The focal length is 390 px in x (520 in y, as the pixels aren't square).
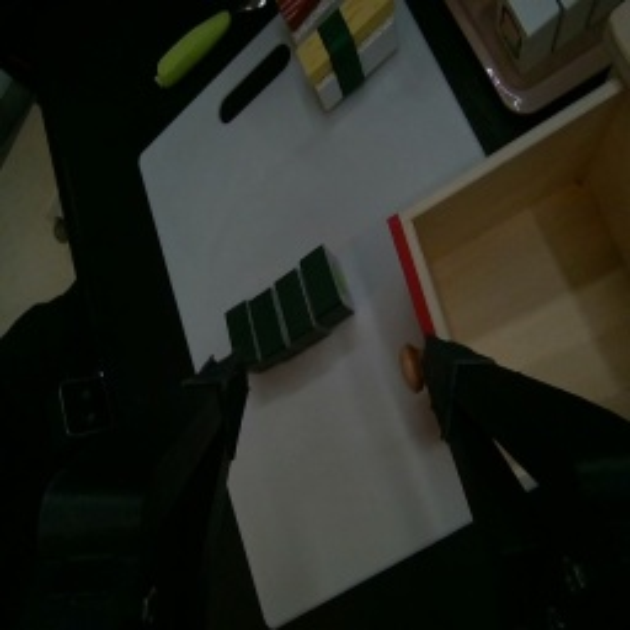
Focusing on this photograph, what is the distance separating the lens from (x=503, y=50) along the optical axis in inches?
11.19

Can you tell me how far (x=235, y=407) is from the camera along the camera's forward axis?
5.18 inches

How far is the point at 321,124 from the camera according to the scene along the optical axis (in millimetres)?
342

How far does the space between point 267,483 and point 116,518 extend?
0.265m

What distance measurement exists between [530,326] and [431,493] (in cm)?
11.1

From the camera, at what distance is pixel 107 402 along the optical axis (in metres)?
0.403

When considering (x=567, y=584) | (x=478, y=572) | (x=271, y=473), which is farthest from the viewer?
(x=271, y=473)

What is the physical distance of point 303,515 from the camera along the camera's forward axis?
311mm

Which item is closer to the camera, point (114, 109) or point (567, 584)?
point (567, 584)

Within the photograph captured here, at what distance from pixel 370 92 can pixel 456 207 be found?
15.1 cm

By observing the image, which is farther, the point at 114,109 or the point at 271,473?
the point at 114,109

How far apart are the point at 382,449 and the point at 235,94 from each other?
0.946ft

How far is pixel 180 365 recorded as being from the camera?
0.371 metres

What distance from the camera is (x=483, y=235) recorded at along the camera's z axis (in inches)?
11.06

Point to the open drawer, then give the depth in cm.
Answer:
(527, 259), 26.9 cm

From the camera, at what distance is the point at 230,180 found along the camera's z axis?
0.373 meters

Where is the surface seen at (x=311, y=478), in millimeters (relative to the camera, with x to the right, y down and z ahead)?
(-3, 93, 312)

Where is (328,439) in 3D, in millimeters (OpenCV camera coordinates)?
(11, 69, 310)
